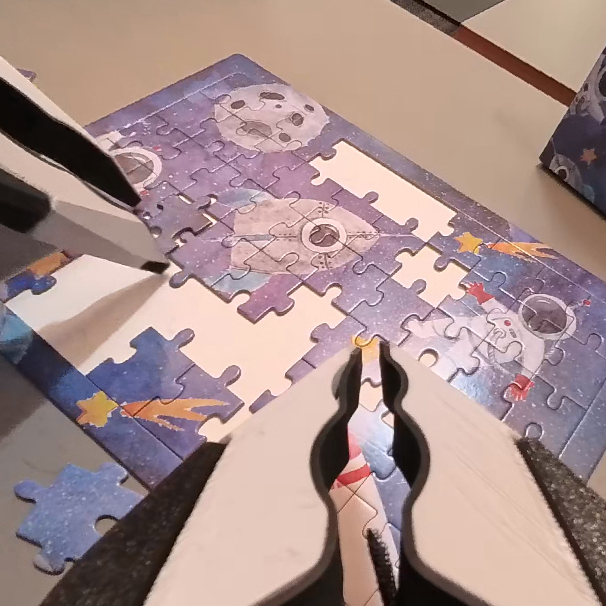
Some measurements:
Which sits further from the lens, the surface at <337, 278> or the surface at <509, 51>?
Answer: the surface at <509, 51>
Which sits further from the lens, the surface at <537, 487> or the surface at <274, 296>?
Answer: the surface at <274, 296>
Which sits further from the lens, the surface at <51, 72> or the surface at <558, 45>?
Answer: the surface at <558, 45>
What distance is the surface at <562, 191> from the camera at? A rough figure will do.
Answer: approximately 11 in
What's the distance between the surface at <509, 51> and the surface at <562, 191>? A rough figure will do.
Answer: approximately 6 in
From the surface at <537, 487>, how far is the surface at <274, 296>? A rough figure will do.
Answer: approximately 6 in
